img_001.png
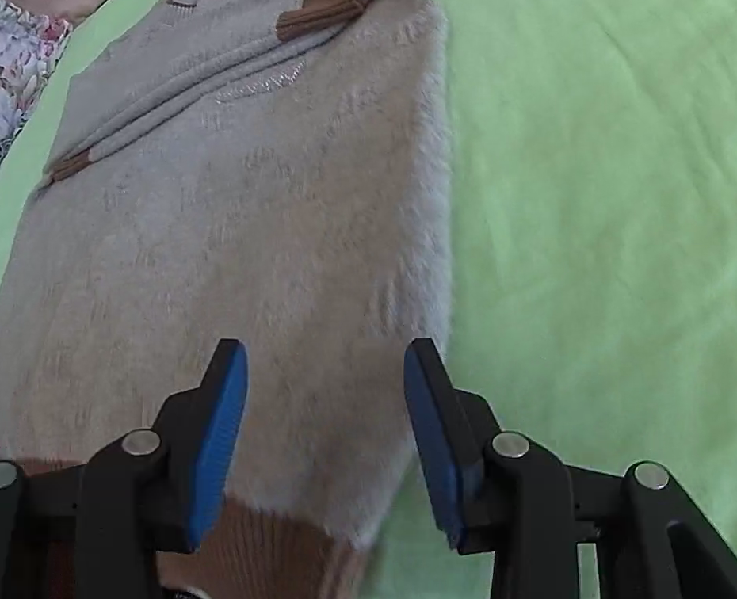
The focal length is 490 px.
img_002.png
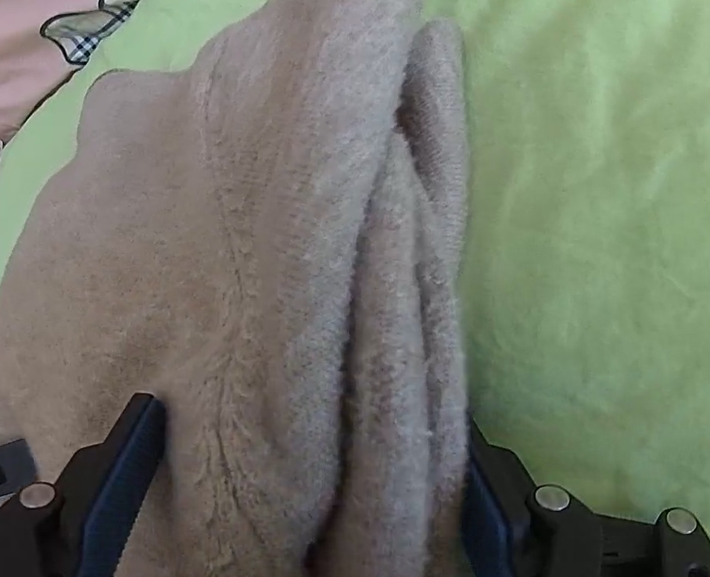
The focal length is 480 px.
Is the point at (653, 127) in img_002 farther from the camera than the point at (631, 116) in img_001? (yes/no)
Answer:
no
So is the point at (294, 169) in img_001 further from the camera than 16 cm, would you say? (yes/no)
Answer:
yes
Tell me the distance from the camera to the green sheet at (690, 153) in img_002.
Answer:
9.0 cm
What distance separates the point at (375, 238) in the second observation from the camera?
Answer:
10.2 cm
